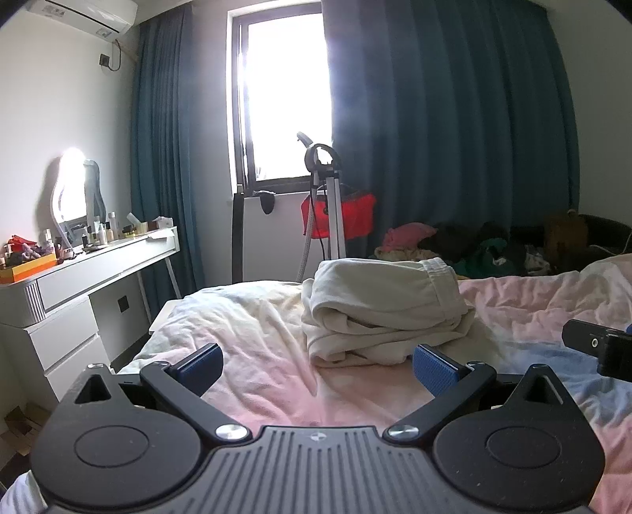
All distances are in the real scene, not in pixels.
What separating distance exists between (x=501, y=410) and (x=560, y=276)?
0.835 meters

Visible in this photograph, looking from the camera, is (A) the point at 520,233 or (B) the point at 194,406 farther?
(A) the point at 520,233

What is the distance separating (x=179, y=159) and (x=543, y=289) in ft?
6.492

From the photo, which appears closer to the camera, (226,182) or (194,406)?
(194,406)

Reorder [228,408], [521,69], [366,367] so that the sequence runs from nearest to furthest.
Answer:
[228,408]
[366,367]
[521,69]

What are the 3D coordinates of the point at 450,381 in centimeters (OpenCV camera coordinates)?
(4.6, 3.8, 9.2)

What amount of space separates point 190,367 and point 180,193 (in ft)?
6.245

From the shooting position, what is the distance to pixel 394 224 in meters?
1.667

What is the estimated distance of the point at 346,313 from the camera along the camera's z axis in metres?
0.468

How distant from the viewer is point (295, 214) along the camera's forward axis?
178.5cm

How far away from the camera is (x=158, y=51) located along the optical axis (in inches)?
55.78

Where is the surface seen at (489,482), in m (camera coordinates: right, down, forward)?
(0.033, 0.041, 0.040)

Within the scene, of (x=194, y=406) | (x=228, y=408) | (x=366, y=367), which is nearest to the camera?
(x=194, y=406)

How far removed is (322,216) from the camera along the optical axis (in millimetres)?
1327

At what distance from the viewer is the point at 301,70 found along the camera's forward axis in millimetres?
1615

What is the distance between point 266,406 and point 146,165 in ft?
6.208

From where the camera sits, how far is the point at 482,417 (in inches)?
2.37

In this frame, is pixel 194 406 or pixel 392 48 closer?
pixel 194 406

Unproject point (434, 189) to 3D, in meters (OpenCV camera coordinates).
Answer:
(0.678, -0.495, 1.620)

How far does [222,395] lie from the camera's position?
0.380 meters

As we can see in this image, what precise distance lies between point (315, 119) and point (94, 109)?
1.452 meters

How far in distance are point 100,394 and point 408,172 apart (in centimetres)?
175.5

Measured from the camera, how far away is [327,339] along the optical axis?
458mm
